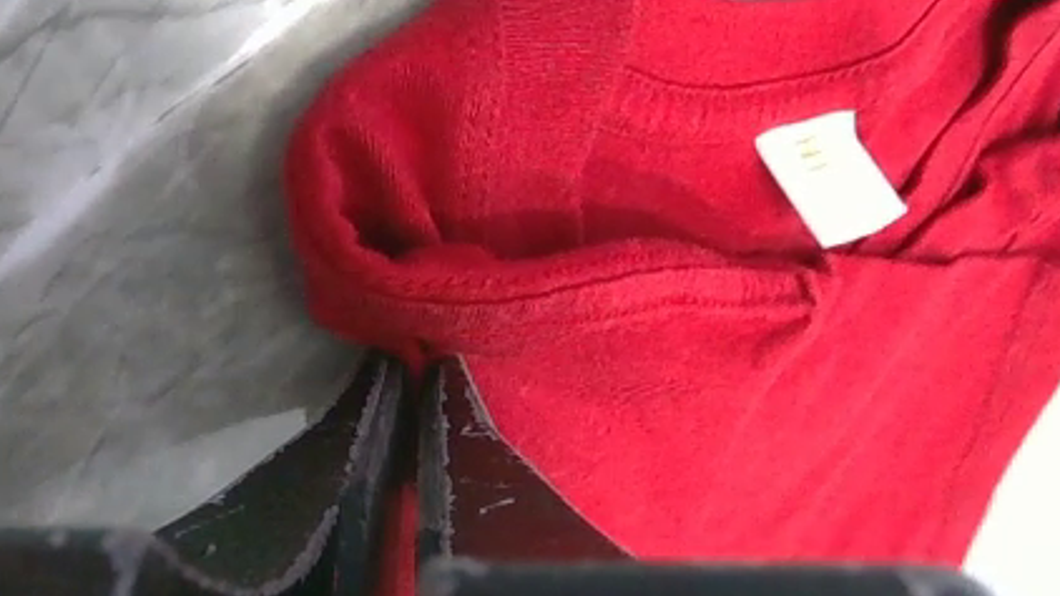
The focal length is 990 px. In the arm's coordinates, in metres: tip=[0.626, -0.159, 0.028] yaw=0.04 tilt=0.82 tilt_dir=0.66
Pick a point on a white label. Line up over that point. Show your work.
White label: pixel (832, 177)
Where the gripper would land: (396, 353)
Error right in the picture ~ 0.104 m
Error up in the picture ~ 0.008 m
Picture right, in the arm's axes = (cos(yaw), sin(yaw)) = (cos(0.04), sin(0.04)) = (0.999, 0.040)
Picture up, in the arm's axes = (-sin(yaw), cos(yaw)) = (-0.040, 0.999)
Move = error right * picture right + error up * picture up = 0.104 * (0.999, 0.040) + 0.008 * (-0.040, 0.999) = (0.104, 0.012) m
Target = tip + move = (0.626, -0.159) + (0.104, 0.012) = (0.730, -0.147) m
Length of the move = sqrt(0.104**2 + 0.012**2) = 0.105 m
Already lined up (within 0.02 m)? 0.105 >= 0.02, so no
